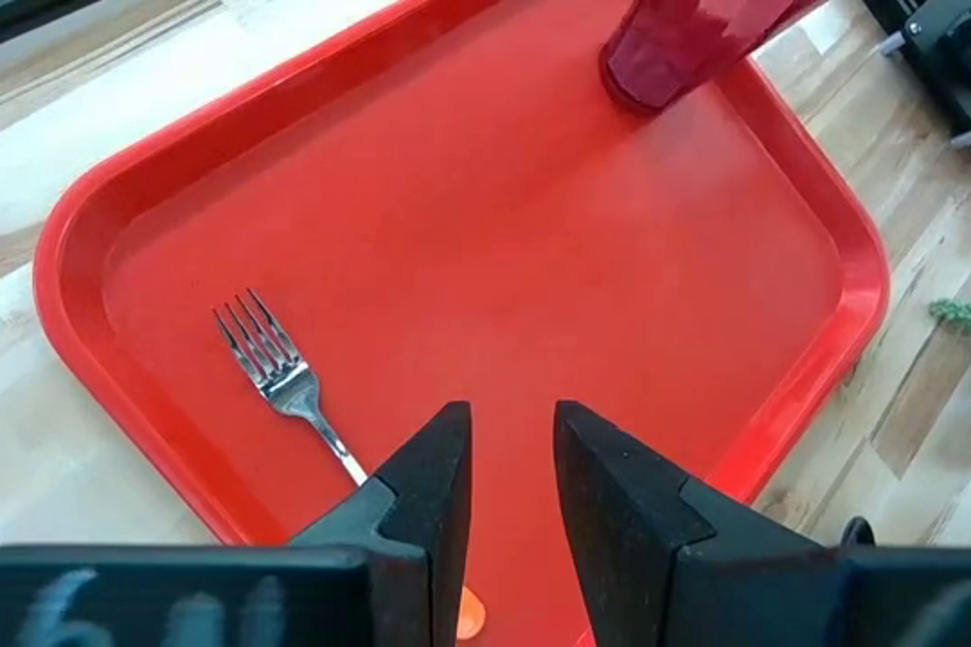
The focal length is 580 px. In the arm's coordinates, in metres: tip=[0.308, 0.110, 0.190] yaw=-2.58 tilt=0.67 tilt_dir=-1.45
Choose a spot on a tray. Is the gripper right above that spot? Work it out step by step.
Tray: at (511, 245)
Spot straight below the gripper: (361, 459)
Offset right in the picture ≈ 0.082 m
Offset up in the picture ≈ 0.123 m
Picture right, in the arm's axes = (cos(yaw), sin(yaw)) = (cos(-2.58), sin(-2.58)) = (-0.846, -0.533)
Picture up, in the arm's axes = (-sin(yaw), cos(yaw)) = (0.533, -0.846)
Move = offset right * picture right + offset up * picture up = 0.082 * (-0.846, -0.533) + 0.123 * (0.533, -0.846) = (-0.004, -0.148) m
New position = tip + move = (0.308, 0.110) + (-0.004, -0.148) = (0.304, -0.038) m
Distance to move = sqrt((-0.004)^2 + (-0.148)^2) = 0.148 m
Lined up (within 0.02 m)? 0.148 >= 0.02, so no
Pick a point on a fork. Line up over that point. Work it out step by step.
Fork: at (268, 356)
Spot straight below the gripper: (361, 459)
Offset right in the picture ≈ -0.049 m
Offset up in the picture ≈ 0.048 m
Picture right, in the arm's axes = (cos(yaw), sin(yaw)) = (cos(-2.58), sin(-2.58)) = (-0.846, -0.533)
Picture up, in the arm's axes = (-sin(yaw), cos(yaw)) = (0.533, -0.846)
Move = offset right * picture right + offset up * picture up = -0.049 * (-0.846, -0.533) + 0.048 * (0.533, -0.846) = (0.067, -0.014) m
New position = tip + move = (0.308, 0.110) + (0.067, -0.014) = (0.375, 0.096) m
Distance to move = sqrt(0.067^2 + (-0.014)^2) = 0.068 m
Lined up already (within 0.02 m)? 0.068 >= 0.02, so no
